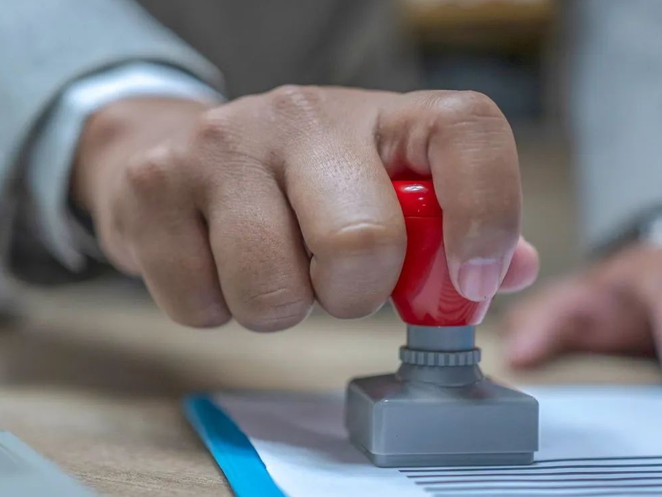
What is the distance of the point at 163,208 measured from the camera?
0.39m

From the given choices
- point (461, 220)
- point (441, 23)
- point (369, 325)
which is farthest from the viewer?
point (441, 23)

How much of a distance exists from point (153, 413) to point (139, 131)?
0.13 meters

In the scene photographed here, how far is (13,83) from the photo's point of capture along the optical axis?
523 mm

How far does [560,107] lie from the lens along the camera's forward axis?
1.65 metres

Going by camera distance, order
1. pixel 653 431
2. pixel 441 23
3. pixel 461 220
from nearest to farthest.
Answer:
1. pixel 461 220
2. pixel 653 431
3. pixel 441 23

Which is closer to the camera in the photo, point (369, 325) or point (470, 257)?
point (470, 257)

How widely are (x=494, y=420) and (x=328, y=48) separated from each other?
2.45ft

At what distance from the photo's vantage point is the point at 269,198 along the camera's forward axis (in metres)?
0.36

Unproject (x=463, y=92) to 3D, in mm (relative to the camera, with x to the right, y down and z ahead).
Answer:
(45, -53, 344)

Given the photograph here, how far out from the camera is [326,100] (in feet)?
1.25

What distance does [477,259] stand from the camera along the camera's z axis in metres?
0.33

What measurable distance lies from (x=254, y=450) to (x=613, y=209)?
17.9 inches

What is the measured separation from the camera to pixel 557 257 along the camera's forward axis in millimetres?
1560

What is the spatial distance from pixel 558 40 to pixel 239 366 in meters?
1.03

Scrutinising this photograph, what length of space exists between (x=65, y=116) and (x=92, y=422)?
6.7 inches

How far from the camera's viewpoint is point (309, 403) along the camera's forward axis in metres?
0.45

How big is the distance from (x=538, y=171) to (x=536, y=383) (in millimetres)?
1061

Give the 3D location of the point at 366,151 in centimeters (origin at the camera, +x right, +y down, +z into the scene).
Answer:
(1, -3, 35)

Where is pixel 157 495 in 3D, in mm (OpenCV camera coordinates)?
(-53, 75, 299)

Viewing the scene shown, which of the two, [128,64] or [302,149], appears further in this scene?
[128,64]

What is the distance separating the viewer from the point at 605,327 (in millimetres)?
648

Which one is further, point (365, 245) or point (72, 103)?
point (72, 103)
